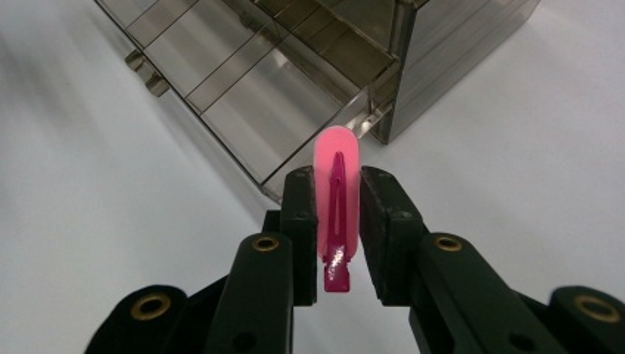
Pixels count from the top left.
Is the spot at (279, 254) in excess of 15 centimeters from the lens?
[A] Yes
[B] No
B
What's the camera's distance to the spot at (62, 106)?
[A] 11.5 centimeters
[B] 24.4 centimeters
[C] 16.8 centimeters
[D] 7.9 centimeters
B
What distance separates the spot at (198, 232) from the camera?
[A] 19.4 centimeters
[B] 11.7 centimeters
A
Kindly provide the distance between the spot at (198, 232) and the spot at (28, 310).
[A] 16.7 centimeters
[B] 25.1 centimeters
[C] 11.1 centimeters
C
